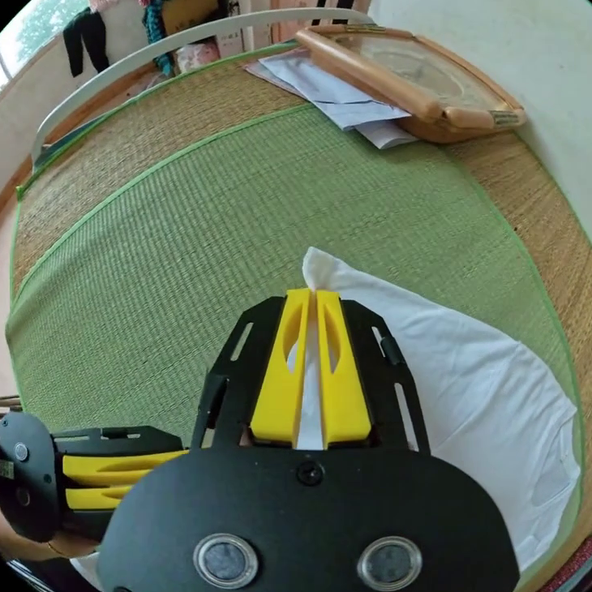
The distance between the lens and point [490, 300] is 214 millimetres.
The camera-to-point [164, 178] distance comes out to 256 millimetres.
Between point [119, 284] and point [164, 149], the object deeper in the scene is point [164, 149].
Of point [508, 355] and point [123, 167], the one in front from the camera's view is point [508, 355].
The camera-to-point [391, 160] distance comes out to 262 millimetres.
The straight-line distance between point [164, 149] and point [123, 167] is 74 millimetres.
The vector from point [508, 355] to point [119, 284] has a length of 460 millimetres.
